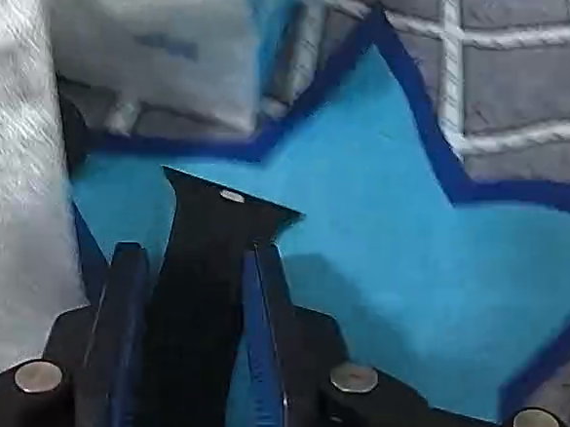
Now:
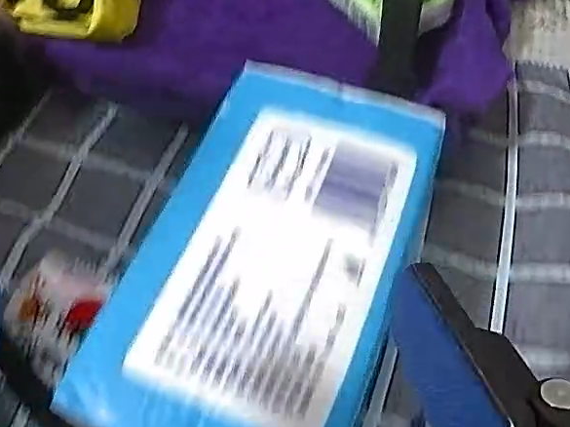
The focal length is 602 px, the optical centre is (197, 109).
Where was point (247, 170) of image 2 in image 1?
out of view
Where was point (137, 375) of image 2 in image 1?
out of view
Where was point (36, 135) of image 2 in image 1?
out of view
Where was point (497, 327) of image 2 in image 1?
out of view
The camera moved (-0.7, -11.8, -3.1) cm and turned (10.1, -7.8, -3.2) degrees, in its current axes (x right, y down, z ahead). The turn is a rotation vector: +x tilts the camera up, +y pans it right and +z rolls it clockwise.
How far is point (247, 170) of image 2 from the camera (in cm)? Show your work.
Match in image 1: out of view, so can't triangulate
Depth by eye ≈ 21.8 cm
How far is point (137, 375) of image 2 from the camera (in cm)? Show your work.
Match in image 1: out of view, so can't triangulate
Depth by eye ≈ 17.1 cm
